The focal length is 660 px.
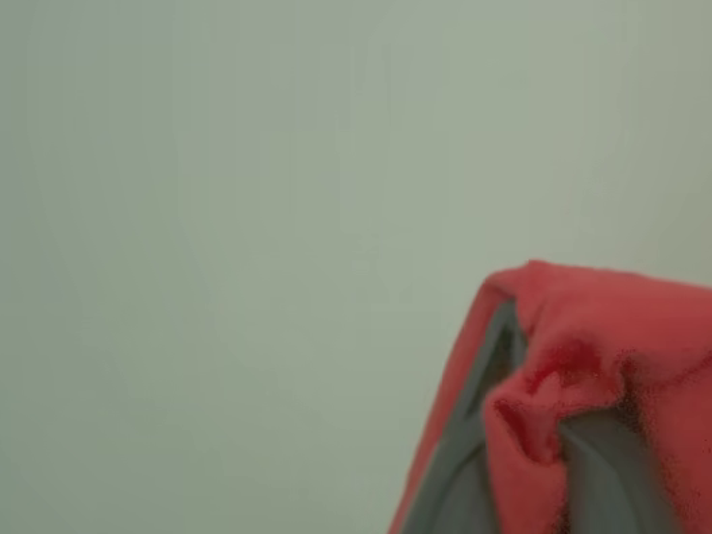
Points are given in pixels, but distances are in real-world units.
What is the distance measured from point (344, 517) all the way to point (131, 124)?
293mm

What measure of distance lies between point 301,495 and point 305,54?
0.289 metres

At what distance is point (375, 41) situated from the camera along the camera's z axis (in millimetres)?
432

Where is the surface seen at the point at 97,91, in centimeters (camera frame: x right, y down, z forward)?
(-13.0, -9.1, 38.2)

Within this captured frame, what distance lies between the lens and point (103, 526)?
1.354 ft

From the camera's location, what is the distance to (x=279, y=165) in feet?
1.392

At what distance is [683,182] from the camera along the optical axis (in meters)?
0.560

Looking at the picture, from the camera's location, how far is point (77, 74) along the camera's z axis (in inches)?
14.85

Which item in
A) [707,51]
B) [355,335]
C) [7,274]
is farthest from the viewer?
[707,51]

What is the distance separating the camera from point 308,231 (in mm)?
439

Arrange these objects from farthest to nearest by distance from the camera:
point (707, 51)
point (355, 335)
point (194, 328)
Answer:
point (707, 51) > point (355, 335) > point (194, 328)

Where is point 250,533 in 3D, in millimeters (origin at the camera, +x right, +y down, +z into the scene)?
(-69, 177, 451)

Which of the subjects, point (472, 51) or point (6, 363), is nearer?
point (6, 363)

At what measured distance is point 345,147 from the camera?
0.438 m

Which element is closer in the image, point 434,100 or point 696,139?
point 434,100

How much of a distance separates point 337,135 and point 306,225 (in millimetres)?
61

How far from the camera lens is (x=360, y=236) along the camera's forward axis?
1.491 feet

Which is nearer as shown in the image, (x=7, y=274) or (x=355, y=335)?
(x=7, y=274)

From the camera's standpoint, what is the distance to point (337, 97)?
0.430m

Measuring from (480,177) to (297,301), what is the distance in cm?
16.1

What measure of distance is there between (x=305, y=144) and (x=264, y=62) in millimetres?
52

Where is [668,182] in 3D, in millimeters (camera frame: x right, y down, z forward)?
(282, -80, 555)

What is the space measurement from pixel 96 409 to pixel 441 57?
304 mm
